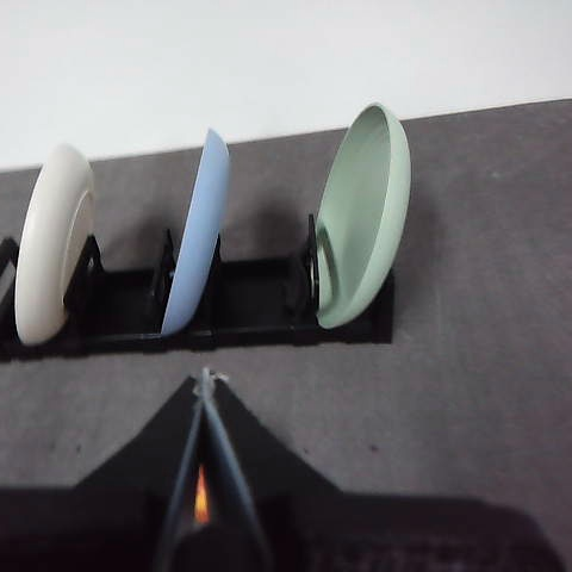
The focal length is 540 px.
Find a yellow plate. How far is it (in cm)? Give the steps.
Pixel: (54, 256)
Edges: (31, 345), (76, 151)
Apparent size = √((76 − 31)² + (345 − 151)²) = 199 px
Physical size ≈ 18.1 cm
Distance = focal length × physical size ÷ apparent size = 540 × 18.1 ÷ 199 = 49.1 cm
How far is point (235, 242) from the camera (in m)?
0.647
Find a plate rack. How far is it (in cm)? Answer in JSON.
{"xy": [129, 329], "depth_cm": 56.1}
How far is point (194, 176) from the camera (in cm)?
76.5
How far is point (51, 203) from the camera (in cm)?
44.7
